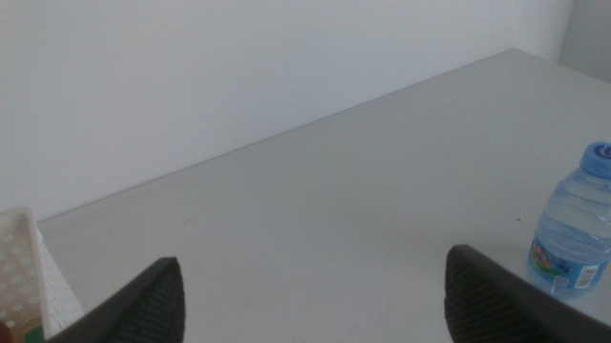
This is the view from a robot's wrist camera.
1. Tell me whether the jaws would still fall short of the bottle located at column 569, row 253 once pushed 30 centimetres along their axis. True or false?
False
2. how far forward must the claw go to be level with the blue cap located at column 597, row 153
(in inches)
9.4 inches in the pointing direction.
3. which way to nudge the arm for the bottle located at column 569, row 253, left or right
Right, I think.
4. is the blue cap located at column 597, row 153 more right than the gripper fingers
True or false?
True
